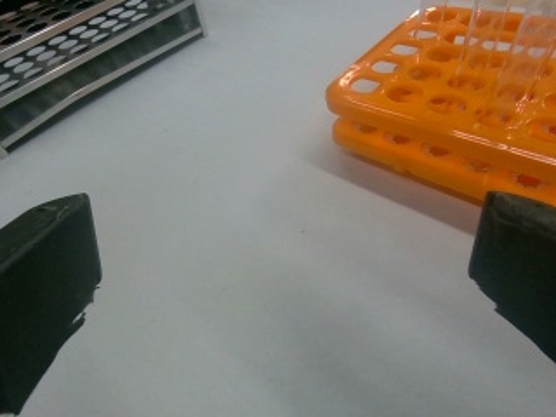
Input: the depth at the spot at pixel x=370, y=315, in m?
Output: 0.172 metres.
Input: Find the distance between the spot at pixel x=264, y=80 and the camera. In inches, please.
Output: 12.8 inches.
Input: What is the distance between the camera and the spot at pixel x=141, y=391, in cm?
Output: 16.2 centimetres.
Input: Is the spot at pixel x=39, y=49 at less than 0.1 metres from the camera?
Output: No.
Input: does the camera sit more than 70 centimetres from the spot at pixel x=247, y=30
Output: No.
